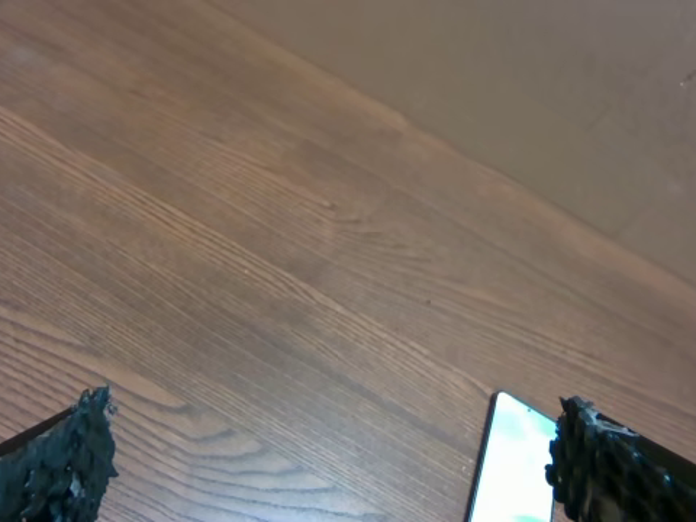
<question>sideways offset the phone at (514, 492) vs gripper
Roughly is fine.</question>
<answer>About 6 inches to the right.</answer>
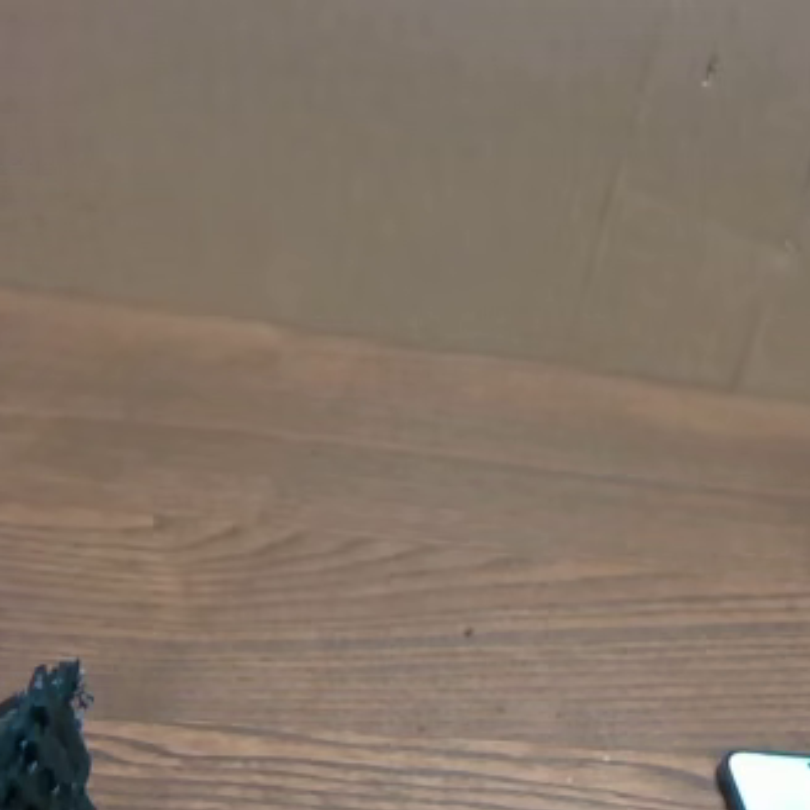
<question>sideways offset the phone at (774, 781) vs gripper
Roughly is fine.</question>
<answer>About 5 inches to the right.</answer>
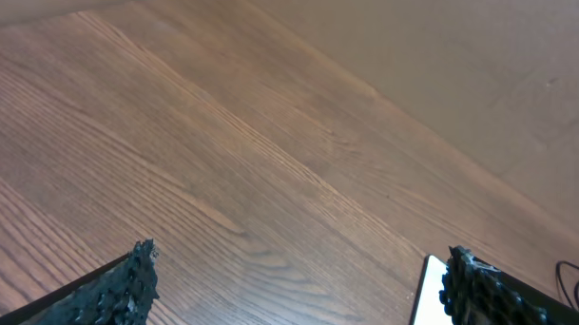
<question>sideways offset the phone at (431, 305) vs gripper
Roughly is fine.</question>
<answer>About 7 inches to the right.</answer>
